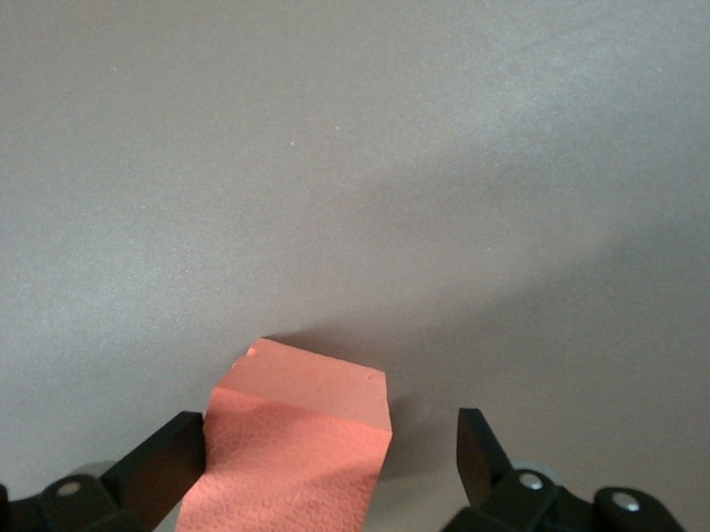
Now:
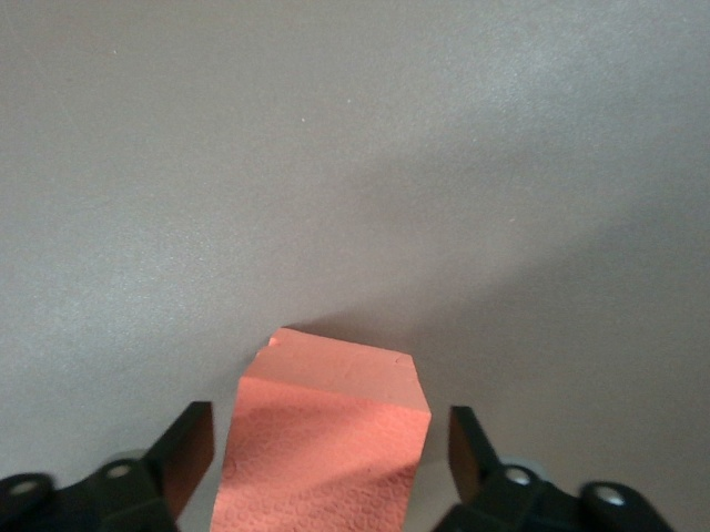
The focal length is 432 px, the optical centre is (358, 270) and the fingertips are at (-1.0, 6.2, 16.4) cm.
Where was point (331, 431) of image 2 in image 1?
[297, 443]
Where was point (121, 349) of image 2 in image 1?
[105, 354]
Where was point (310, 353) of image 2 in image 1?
[285, 365]
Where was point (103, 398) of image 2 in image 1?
[85, 400]
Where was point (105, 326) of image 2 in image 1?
[91, 330]
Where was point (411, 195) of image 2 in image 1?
[392, 221]
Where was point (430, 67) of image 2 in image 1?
[417, 100]
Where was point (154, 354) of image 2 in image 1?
[137, 360]
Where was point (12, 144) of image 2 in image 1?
[11, 151]
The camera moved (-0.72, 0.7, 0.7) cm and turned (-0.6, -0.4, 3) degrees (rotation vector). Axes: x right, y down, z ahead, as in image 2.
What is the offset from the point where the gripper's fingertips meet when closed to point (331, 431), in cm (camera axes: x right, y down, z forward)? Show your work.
Match in image 1: (297, 443)
Lens distortion: small
Without the rotation = (297, 443) rotated by (0.6, 0.4, -3) degrees = (309, 440)
Disparity in x = 309 - 331 = -22 px
Pixels from centre = 309 - 358 = -49 px
Depth = (focal length * move right - pixels from centre * move ahead) / disparity = (432 * (-0.72) - (-49) * 0.7) / (-22) = (-311.04 - (-34.3)) / (-22) = -276.74 / (-22) = 12.6 cm
Right of the camera = (x - centre x) * depth / focal length = (331 - 358) * 12.6 / 432 = -0.8 cm
Down from the camera = (y - centre y) * depth / focal length = (431 - 270) * 12.6 / 432 = 4.7 cm
From the fingertips = (right, down, depth) - fingertips = (-0.8, 4.7, 12.6) - (-1.0, 6.2, 16.4) = (0.2, -1.5, -3.8) cm
Would closing now pinch that exact spot? no
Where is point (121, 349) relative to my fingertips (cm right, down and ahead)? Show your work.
Match in image 1: (105, 354)
Lens distortion: small
Without the rotation = (105, 354) rotated by (0.6, 0.4, -3) degrees = (114, 362)
Disparity in y = 362 - 349 = 13 px
Pixels from centre = 362 - 270 = 92 px
Depth = (focal length * move down - pixels from centre * move ahead) / disparity = (432 * 0.7 - 92 * 0.7) / 13 = (302.4 - 64.4) / 13 = 238 / 13 = 18.3 cm
Right of the camera ~ -10.2 cm
Down from the camera ~ 3.4 cm
From the fingertips = (right, down, depth) - fingertips = (-10.2, 3.4, 18.3) - (-1.0, 6.2, 16.4) = (-9.2, -2.8, 1.9) cm
Would closing now pinch that exact spot? no
